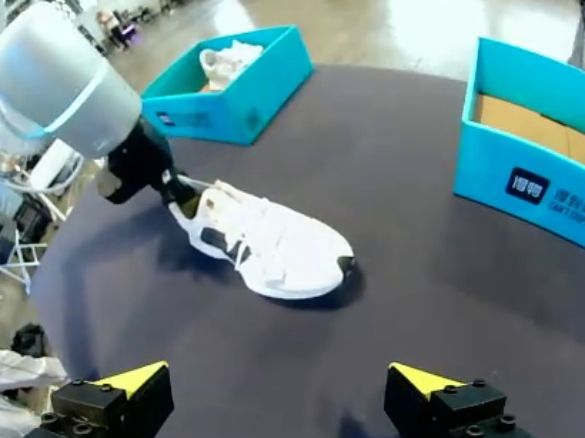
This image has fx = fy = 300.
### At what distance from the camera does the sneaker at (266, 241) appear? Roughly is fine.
In camera coordinates, the sneaker at (266, 241) has a depth of 38 centimetres.

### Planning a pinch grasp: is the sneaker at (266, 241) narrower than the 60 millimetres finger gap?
No

